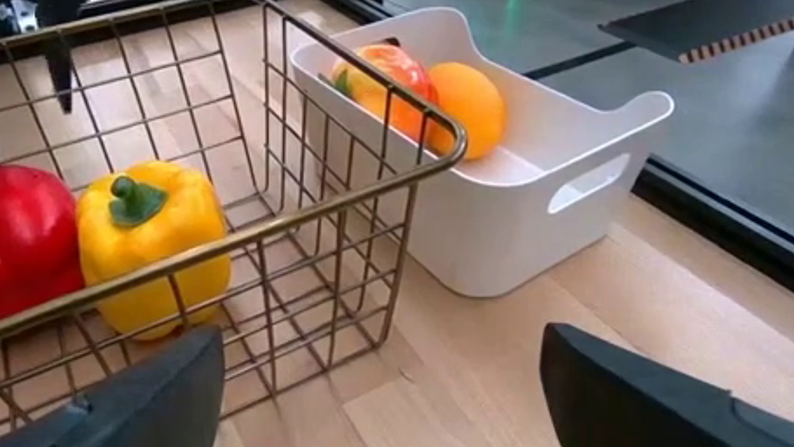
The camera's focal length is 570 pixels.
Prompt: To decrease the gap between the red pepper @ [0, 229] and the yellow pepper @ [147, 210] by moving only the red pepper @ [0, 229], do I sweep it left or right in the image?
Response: right

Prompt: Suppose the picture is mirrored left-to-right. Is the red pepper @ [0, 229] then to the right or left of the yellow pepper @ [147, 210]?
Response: right

